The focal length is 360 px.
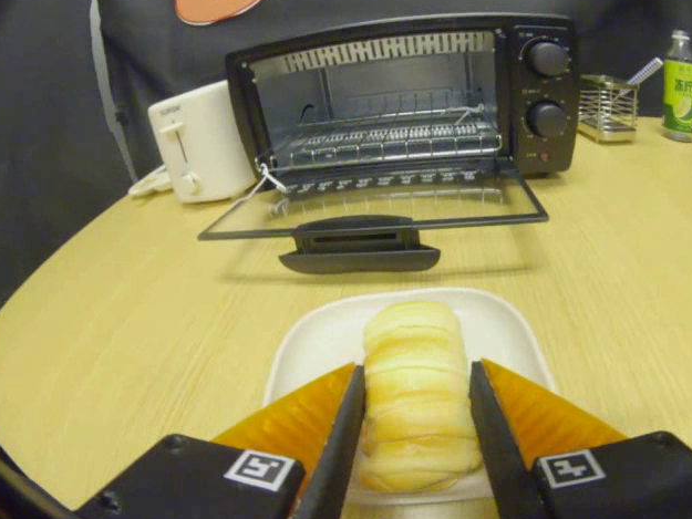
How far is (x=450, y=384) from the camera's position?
13.1 centimetres

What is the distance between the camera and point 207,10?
1.697 feet

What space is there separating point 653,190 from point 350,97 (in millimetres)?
534

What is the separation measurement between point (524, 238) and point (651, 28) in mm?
676

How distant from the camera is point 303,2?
19.56 inches

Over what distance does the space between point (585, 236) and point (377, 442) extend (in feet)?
0.846

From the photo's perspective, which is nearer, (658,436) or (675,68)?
(658,436)

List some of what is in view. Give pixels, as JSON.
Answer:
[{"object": "wire rack", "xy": [385, 139]}]

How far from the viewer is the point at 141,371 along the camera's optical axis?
0.240 m

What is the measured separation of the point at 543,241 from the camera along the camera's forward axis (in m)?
0.263

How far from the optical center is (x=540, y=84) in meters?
0.265

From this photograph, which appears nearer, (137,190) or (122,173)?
(137,190)

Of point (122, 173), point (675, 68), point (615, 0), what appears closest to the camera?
point (675, 68)

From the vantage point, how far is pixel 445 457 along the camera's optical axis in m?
0.103

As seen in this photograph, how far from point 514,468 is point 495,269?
20.5 centimetres

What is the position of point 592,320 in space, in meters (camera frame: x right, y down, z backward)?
(0.152, 0.049, -0.184)

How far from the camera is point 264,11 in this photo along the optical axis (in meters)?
0.514

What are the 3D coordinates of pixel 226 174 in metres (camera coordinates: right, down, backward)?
(-0.170, -0.128, -0.462)
